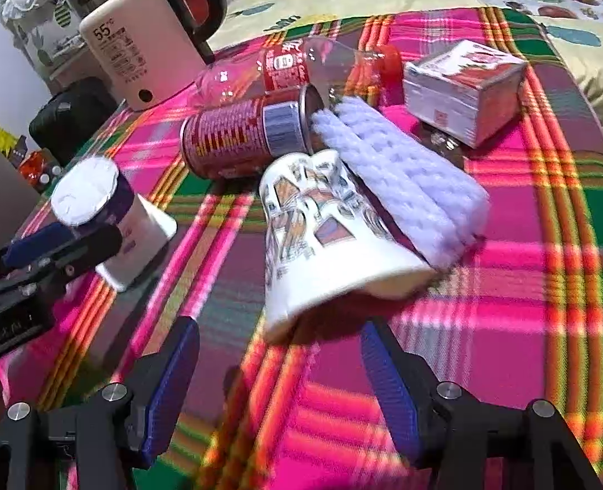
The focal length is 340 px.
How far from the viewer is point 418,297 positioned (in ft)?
0.449

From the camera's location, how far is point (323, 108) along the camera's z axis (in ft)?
0.644

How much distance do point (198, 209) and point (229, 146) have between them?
0.177 feet

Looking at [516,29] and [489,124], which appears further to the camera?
[516,29]

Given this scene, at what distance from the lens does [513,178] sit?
0.153 metres

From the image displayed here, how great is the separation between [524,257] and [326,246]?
90 millimetres

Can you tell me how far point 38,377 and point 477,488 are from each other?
9.99 inches

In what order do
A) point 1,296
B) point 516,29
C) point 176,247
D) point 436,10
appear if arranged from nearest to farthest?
point 1,296 < point 176,247 < point 516,29 < point 436,10

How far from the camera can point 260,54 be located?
211 millimetres

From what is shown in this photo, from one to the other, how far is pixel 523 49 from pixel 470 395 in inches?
11.73

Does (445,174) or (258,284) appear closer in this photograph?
(445,174)

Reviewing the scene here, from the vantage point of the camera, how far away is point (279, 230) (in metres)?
0.141

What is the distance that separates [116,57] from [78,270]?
33.0 cm

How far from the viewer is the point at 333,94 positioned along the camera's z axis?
0.212 m

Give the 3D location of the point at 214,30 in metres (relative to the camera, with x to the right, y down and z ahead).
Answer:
(-0.104, -0.269, 0.362)

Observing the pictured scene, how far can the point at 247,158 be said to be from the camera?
0.191 metres

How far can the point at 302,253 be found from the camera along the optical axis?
0.127m

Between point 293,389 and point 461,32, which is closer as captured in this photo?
point 293,389

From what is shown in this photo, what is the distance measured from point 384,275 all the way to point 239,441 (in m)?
0.087

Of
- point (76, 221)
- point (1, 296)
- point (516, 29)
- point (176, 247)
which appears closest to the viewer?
point (1, 296)

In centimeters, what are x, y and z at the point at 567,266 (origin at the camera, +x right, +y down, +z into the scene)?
(11.7, 1.0, 11.8)

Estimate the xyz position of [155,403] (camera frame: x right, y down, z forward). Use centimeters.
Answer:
(-3.5, 3.9, 7.2)

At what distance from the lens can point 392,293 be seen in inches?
5.23
